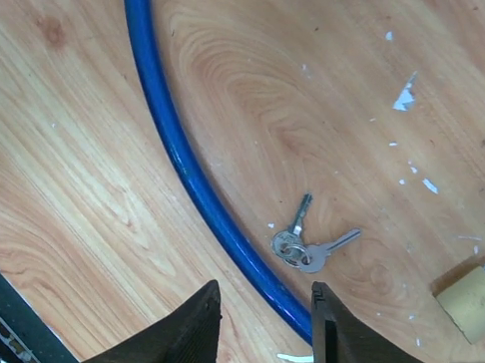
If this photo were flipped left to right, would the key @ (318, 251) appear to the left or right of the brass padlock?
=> right
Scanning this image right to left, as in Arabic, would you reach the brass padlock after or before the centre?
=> before
